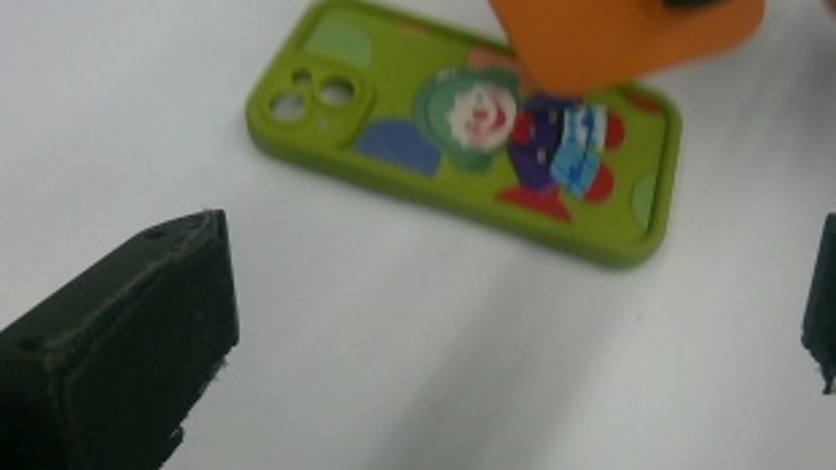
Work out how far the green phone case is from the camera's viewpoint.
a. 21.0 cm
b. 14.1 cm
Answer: a
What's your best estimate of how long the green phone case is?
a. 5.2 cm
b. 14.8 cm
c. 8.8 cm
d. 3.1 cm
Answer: b
